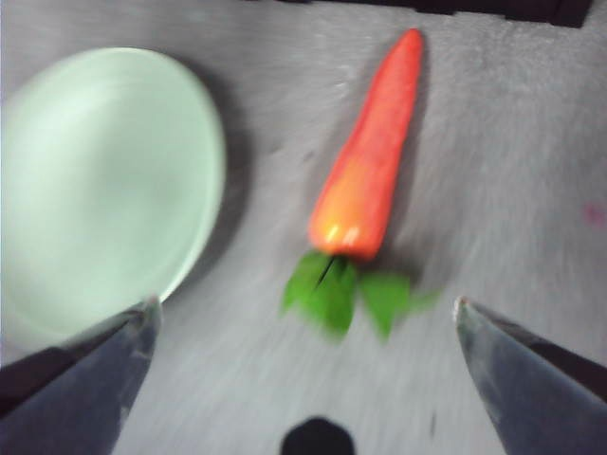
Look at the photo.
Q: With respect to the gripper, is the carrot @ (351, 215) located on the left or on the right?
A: right
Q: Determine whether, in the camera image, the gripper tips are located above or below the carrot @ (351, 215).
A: below
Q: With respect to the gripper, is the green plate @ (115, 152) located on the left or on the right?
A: left
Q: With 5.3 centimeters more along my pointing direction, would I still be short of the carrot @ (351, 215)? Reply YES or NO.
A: YES
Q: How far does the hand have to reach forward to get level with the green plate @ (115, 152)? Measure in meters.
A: roughly 0.192 meters
